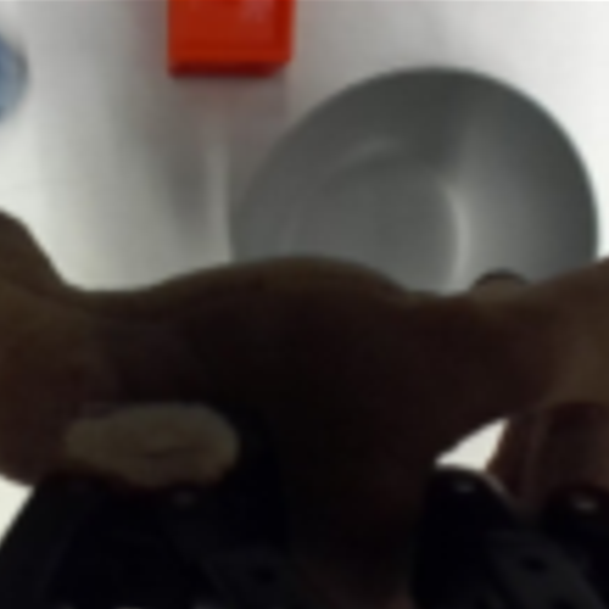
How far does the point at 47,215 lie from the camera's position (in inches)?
13.97

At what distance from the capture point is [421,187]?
1.250ft

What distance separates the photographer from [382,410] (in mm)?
124

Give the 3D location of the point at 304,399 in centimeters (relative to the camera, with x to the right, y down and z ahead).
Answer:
(0.0, 1.8, 12.6)

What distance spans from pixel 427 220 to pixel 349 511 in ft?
0.92

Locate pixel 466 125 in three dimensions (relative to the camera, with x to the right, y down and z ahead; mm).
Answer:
(80, -90, 361)

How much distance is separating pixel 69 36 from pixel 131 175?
7.4cm

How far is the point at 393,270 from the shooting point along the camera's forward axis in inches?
15.22

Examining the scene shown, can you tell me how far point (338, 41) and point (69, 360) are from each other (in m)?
0.29

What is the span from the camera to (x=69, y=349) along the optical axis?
12.2 cm

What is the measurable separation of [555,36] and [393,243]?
0.14m

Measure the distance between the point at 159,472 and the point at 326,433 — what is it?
0.107 ft

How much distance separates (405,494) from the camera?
4.91 inches

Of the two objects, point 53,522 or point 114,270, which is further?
point 114,270

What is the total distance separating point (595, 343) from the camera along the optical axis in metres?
0.12

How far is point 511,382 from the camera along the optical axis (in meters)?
0.12

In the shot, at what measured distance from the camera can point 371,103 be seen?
34.1cm

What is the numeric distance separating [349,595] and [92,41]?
1.021ft

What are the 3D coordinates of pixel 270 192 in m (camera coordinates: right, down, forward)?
(-0.018, -0.056, 0.344)

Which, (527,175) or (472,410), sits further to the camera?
(527,175)

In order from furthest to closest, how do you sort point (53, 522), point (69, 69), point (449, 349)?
point (69, 69) → point (449, 349) → point (53, 522)

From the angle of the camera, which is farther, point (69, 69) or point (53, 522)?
point (69, 69)

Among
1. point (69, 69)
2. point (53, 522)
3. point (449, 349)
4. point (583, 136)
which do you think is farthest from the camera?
point (583, 136)
